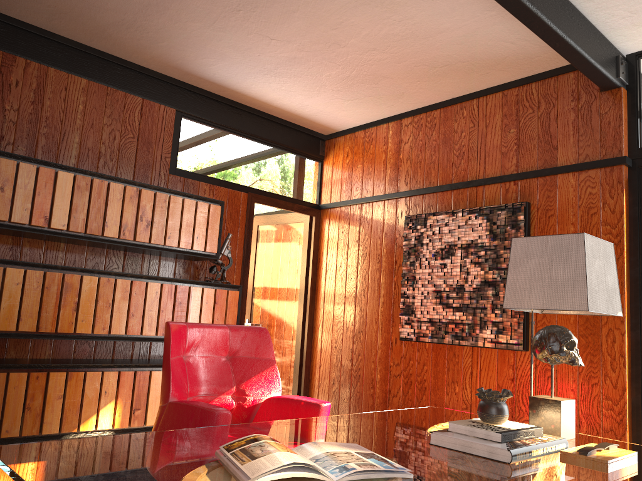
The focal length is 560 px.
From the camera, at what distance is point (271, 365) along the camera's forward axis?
2.70 metres

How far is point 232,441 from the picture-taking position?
58.4 inches

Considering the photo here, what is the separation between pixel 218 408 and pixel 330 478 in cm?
86

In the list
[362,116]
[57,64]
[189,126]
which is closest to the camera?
[57,64]

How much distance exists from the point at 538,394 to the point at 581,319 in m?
0.49

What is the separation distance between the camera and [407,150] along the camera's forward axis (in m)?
4.08

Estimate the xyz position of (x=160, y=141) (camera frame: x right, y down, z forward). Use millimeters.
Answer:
(-1073, -666, 3726)

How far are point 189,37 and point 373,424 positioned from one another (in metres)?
2.40

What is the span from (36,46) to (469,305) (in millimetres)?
3002

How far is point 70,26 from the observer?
3.19 metres

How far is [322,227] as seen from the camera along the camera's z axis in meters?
4.64

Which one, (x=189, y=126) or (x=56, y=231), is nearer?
(x=56, y=231)

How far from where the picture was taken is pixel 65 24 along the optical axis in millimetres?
3163

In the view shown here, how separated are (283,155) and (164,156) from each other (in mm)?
1062

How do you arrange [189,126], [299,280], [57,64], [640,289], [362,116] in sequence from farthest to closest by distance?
[299,280], [362,116], [189,126], [57,64], [640,289]

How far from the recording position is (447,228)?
12.0 feet

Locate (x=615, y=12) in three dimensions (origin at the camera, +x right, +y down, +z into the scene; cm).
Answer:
(143, -111, 270)

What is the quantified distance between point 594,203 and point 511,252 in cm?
121

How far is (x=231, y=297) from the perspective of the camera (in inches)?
144

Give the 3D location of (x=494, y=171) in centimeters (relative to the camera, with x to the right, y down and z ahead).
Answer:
(110, -43, 352)

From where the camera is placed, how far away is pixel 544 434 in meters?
1.85

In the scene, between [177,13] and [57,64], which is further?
[57,64]
